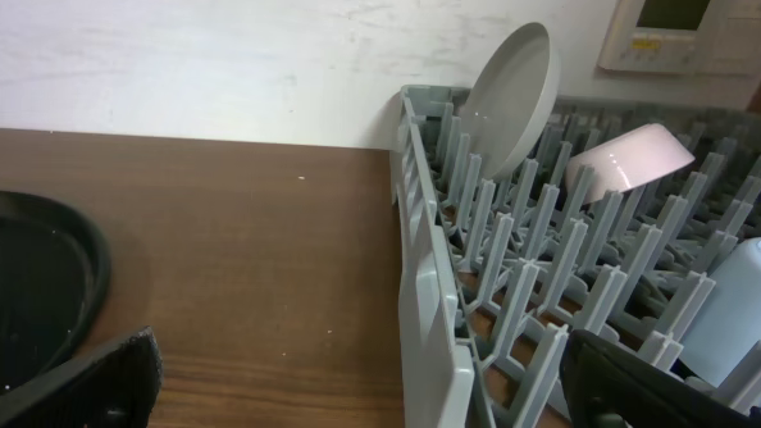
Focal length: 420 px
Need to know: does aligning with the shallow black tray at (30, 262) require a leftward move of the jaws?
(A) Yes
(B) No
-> (A)
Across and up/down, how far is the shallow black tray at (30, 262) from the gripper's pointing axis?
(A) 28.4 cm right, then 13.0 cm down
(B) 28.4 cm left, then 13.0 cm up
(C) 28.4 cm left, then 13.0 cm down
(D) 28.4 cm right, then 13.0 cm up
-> (C)
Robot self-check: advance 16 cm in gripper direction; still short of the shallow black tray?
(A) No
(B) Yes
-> (B)
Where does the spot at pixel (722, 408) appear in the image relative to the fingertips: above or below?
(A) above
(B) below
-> (B)
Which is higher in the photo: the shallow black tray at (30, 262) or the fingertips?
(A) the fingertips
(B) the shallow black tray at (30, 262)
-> (B)
